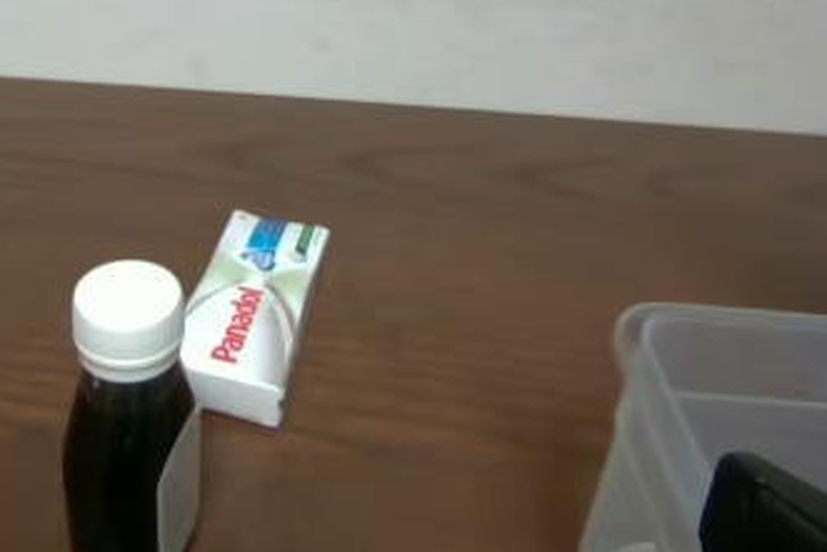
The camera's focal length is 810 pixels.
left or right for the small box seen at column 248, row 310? left
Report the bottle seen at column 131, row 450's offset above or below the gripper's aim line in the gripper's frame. down: 8.5 cm
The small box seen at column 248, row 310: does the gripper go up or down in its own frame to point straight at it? down
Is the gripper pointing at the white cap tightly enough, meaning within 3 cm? no
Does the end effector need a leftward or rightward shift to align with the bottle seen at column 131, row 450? left
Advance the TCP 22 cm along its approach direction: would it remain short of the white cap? no
